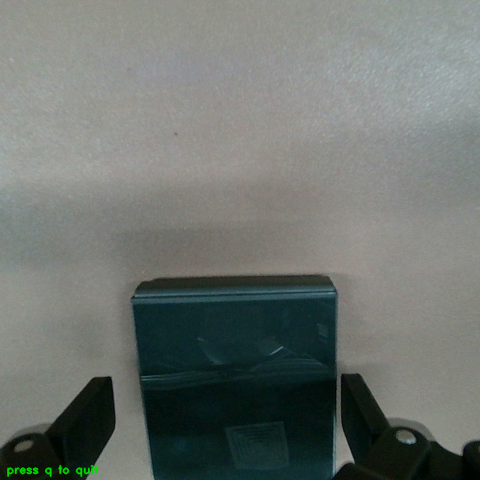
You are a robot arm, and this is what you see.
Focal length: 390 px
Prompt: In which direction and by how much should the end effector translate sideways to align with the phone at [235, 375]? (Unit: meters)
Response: right by 0.004 meters

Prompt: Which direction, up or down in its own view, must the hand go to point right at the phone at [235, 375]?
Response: up

